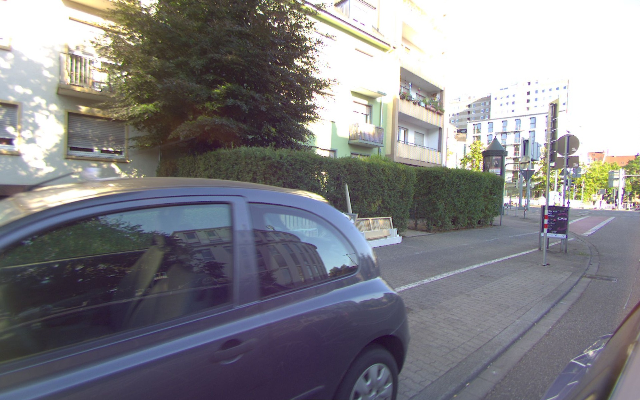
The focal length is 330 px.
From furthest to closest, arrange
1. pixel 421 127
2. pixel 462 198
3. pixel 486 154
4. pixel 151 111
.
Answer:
pixel 421 127 > pixel 486 154 > pixel 462 198 > pixel 151 111

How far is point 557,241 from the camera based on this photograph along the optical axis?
10.7m

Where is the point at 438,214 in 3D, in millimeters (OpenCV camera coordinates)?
(4526, 646, 12162)

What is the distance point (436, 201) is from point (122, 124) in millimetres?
10812

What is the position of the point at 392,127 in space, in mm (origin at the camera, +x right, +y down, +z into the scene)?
(4846, -4170, 21020)

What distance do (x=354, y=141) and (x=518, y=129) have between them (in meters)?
67.9

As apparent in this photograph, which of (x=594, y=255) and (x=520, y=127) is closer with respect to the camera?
(x=594, y=255)

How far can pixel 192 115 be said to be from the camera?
9.16 metres

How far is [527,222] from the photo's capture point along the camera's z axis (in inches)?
679

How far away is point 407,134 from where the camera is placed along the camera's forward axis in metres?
24.3

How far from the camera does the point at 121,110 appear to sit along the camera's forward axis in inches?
327

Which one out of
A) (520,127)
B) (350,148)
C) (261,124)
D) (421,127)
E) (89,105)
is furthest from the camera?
(520,127)

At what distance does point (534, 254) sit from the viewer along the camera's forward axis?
8478mm

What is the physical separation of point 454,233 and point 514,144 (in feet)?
237

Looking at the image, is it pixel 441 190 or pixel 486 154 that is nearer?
pixel 441 190

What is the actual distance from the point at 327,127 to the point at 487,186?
27.5ft

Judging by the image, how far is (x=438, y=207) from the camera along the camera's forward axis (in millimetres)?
12230

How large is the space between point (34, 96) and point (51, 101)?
0.42 metres

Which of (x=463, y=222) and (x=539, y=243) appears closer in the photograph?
(x=539, y=243)

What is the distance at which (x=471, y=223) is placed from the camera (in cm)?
1431

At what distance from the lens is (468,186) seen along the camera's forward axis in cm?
1330

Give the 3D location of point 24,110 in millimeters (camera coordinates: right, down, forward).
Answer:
(-8928, -2513, 10133)

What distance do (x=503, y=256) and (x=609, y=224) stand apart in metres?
14.2
